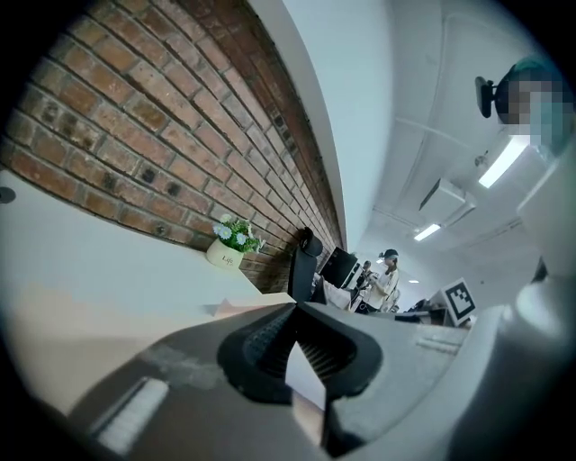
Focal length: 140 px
What's the 3D distance the white flower pot at (225, 257) to the surface at (407, 154)? Round it. Don't use digits. two hundred sixty-three centimetres
How far away from the viewer does the surface at (355, 219) sit? Round it. Don't use digits. one hundred seventy-three centimetres
So is the white flower pot at (225, 257) further from the camera than 70 centimetres, would you say? Return a boolean. false
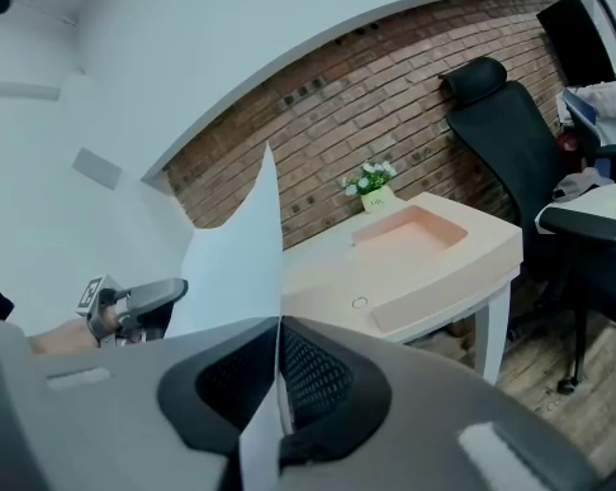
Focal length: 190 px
What's the 3D distance the surface at (426, 179) to the tray at (422, 234)? Round it. Don't use digits. forty-six centimetres
How far away from the viewer does the tray at (422, 234) sit? Round it. Don't use digits. forty-three centimetres
So is the surface at (293, 215) further from the camera than 60 centimetres, would you say? Return a boolean. true
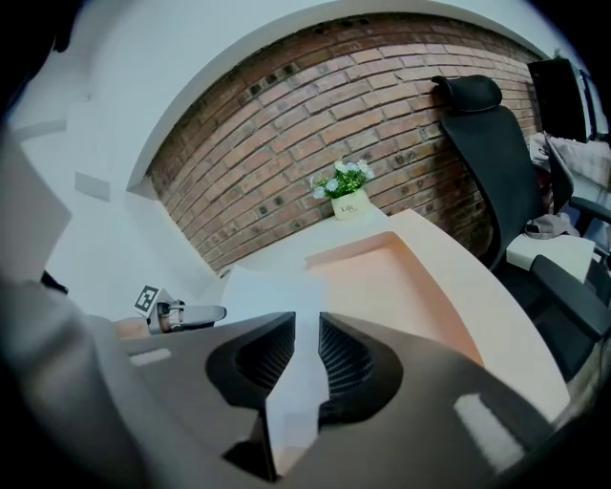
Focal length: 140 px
What's the 3D distance the surface at (326, 273) to the folder at (400, 276)? Round it. Don't use digits. fifteen centimetres
How far away from the viewer does the surface at (263, 188) sit? Round it. Don't use digits. fifty-three centimetres
So is the folder at (400, 276) further from the camera than 8.8 centimetres, would you say? Return a boolean. true
